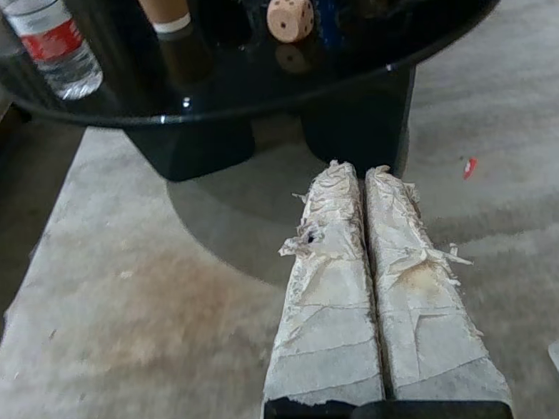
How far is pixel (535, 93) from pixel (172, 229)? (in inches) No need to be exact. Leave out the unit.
39
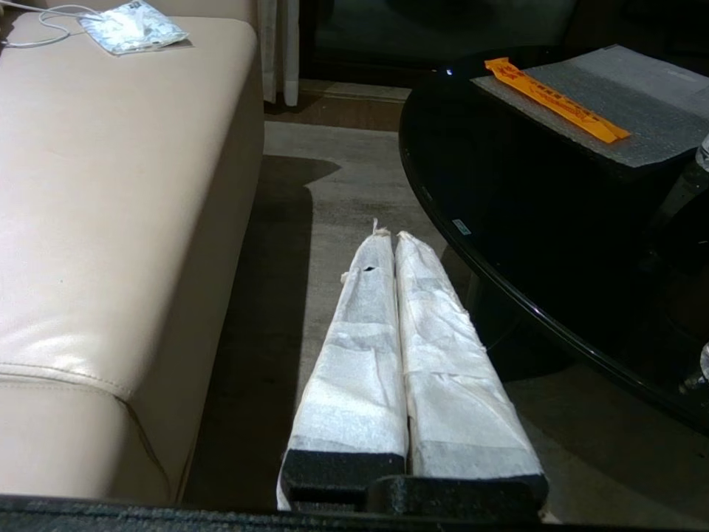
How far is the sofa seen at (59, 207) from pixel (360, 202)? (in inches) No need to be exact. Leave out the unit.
34
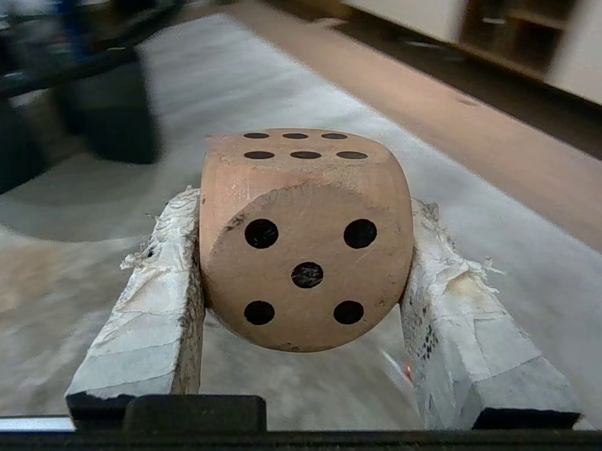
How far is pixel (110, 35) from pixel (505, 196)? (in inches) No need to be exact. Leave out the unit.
40
